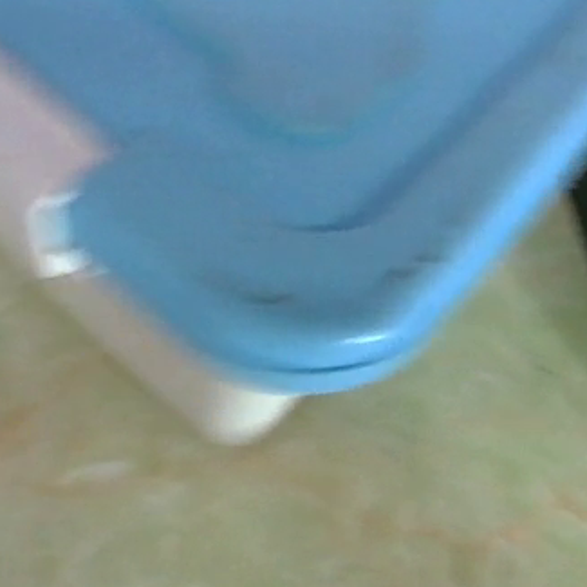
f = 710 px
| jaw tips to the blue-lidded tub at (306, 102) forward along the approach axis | 90 mm |
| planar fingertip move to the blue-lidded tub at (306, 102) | Right: 2 mm; up: 12 mm |
